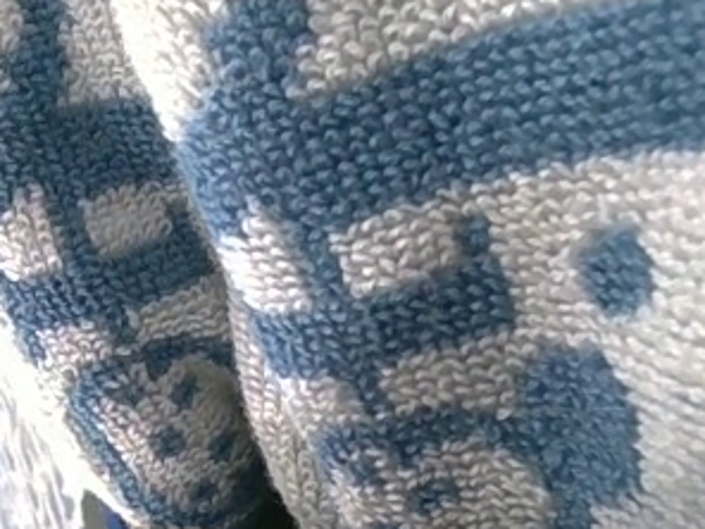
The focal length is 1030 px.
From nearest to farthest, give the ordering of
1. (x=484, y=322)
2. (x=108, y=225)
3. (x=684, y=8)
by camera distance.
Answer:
(x=684, y=8), (x=484, y=322), (x=108, y=225)

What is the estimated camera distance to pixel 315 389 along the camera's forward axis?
9.4cm

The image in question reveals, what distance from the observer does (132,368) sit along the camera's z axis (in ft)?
0.38

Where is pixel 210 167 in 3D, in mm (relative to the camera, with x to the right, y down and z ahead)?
(-12, -8, 88)

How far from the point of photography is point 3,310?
0.12 metres

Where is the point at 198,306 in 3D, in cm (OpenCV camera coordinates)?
(-1.8, 0.5, 11.9)

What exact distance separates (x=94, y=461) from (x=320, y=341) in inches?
1.77

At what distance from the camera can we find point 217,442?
0.12 metres

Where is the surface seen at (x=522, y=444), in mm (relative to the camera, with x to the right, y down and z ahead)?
(15, 16, 90)

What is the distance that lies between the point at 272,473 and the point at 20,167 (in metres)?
0.04

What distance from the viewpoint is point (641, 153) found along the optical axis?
0.07m

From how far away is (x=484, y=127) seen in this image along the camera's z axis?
0.261 feet

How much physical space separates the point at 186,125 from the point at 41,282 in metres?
0.04

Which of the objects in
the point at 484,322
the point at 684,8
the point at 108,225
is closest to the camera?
the point at 684,8

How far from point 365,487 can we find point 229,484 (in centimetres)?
3.1

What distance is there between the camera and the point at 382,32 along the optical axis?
0.08m

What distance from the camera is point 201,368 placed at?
0.12 meters

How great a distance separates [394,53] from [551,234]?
0.059 ft

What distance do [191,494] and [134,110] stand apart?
0.04 metres

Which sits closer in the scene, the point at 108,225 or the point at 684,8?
the point at 684,8

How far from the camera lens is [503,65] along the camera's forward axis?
7.7 cm
